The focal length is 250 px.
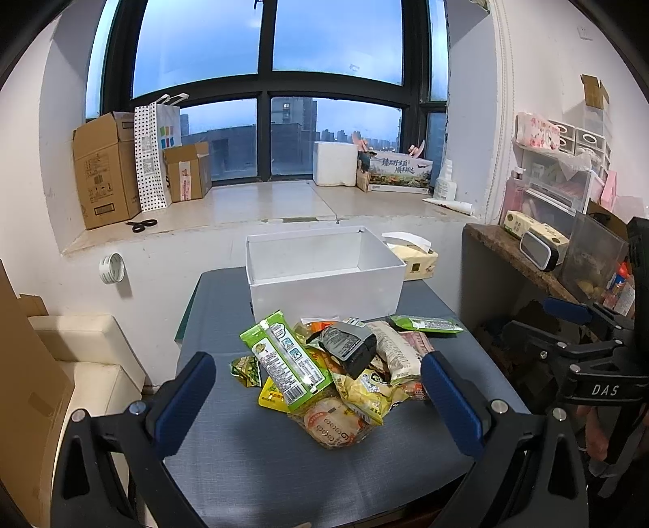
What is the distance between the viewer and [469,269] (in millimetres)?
853

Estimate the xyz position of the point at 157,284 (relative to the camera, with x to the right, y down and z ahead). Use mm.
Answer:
(-469, 7, 614)

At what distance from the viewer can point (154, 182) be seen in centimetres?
67.5

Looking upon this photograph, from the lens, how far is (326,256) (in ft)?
2.017

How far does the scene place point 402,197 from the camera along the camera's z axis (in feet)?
2.885

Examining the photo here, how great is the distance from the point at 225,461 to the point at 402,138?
1372mm

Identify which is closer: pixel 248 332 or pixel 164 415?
pixel 164 415

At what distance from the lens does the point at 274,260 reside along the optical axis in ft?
1.910

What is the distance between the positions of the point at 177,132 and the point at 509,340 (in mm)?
1180

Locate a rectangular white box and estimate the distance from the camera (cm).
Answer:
(324, 280), 40.4 cm

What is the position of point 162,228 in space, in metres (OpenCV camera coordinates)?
(-0.427, -0.145, 0.570)

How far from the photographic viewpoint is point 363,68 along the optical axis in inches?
32.64

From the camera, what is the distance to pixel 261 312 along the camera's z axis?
40.3 cm

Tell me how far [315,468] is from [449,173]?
3.336ft

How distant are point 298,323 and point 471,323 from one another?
1023 mm

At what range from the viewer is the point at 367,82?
0.856 m

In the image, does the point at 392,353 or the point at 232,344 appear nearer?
the point at 392,353

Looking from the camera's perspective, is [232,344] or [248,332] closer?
[248,332]

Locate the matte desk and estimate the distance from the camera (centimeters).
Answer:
(243,468), 23.8 centimeters
